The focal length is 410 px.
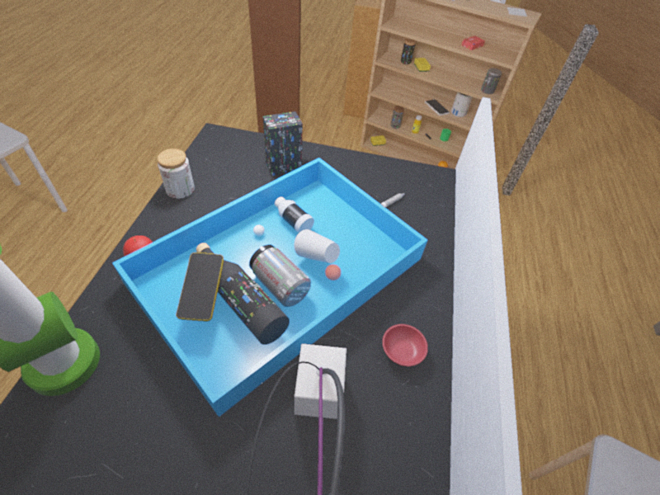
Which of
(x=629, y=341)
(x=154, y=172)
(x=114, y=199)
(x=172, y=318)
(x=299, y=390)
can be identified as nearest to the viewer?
(x=299, y=390)

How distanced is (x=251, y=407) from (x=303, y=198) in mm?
592

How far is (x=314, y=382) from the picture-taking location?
73.7 cm

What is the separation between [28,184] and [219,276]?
2110 millimetres

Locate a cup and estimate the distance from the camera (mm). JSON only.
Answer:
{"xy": [316, 247], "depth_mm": 955}

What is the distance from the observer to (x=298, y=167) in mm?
1240

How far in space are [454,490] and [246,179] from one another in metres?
0.92

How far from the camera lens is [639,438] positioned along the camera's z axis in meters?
1.66

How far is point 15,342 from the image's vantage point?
2.190 ft

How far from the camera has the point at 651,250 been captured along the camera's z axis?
2336 millimetres

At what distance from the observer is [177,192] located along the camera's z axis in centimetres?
111.9

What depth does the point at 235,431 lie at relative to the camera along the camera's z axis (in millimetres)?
765

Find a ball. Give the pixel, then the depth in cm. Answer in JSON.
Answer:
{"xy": [332, 272], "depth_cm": 96.8}

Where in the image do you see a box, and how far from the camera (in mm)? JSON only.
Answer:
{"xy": [283, 143], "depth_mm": 1155}

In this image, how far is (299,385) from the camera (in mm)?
731

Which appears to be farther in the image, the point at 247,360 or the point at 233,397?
the point at 247,360

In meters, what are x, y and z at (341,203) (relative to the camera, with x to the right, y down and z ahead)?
(0.032, -0.125, 1.170)

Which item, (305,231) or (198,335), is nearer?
(198,335)

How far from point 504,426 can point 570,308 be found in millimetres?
1758

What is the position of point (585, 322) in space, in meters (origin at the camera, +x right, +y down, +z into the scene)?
(1.235, 0.365, 1.992)

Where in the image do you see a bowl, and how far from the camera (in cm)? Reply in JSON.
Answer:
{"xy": [404, 345], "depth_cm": 89.6}
